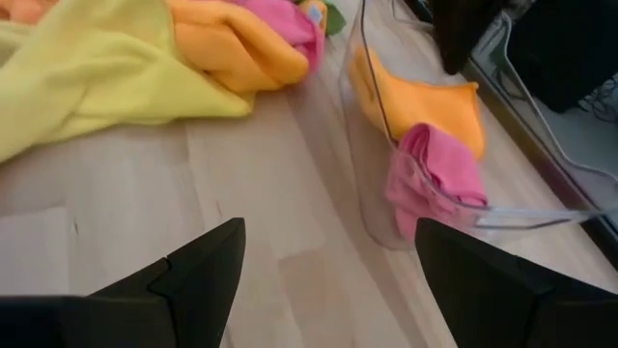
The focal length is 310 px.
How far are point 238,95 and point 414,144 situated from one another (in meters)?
0.18

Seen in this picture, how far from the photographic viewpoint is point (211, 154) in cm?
29.1

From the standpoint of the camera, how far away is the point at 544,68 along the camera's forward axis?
1.97m

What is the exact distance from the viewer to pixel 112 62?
260 mm

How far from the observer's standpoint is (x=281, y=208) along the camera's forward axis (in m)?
0.28

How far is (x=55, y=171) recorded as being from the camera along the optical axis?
247 millimetres

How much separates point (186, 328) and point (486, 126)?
450mm

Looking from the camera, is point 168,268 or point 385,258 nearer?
point 168,268

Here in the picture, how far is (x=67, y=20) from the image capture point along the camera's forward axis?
261mm

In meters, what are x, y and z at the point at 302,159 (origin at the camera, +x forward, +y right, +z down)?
(0.313, -0.005, -0.016)

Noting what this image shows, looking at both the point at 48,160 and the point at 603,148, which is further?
the point at 603,148

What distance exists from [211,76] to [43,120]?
0.14 meters

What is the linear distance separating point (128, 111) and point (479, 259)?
288mm

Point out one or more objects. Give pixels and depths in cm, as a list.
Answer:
- tray [372, 193]: 31.2 cm

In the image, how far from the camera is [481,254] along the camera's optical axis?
76 mm

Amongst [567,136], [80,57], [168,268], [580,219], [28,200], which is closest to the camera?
[168,268]

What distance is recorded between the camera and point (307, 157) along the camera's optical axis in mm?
316

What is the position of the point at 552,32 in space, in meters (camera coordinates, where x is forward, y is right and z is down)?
(1.859, 1.474, -0.861)
